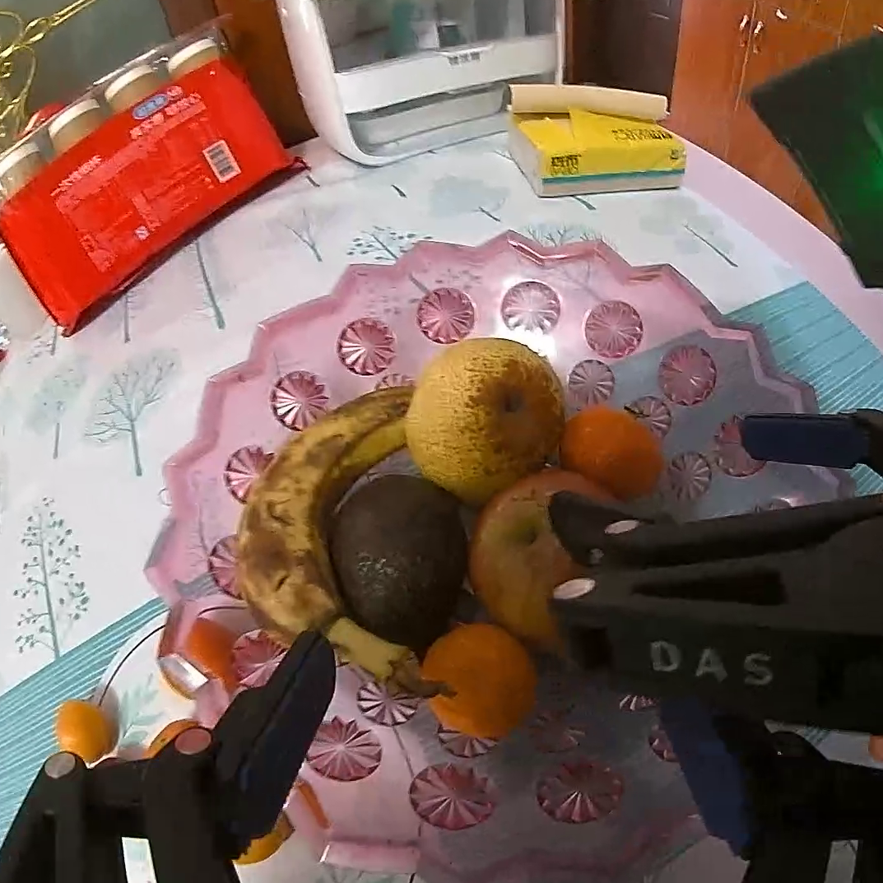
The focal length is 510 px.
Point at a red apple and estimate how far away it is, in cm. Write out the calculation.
Position in the image: (522, 562)
Edges: (505, 627), (560, 469)
Apparent size = √((560 − 505)² + (627 − 469)²) = 167 px
Actual size ≈ 6.2 cm
Depth = focal length × actual size ÷ apparent size = 510 × 6.2 ÷ 167 = 18.9 cm
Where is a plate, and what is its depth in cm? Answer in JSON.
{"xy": [581, 796], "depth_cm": 14.6}
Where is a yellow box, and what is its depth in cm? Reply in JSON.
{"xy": [568, 154], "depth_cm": 32.6}
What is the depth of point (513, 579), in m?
0.172
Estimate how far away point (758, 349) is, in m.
0.195
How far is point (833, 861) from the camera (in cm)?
15.4
